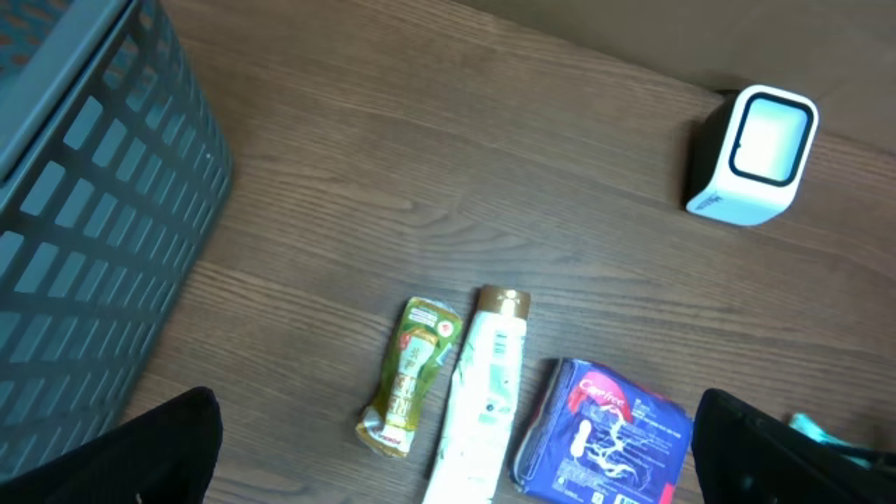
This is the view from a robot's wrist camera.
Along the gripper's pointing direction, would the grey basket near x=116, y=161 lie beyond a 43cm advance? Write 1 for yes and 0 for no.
0

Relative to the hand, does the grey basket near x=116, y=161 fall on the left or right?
left

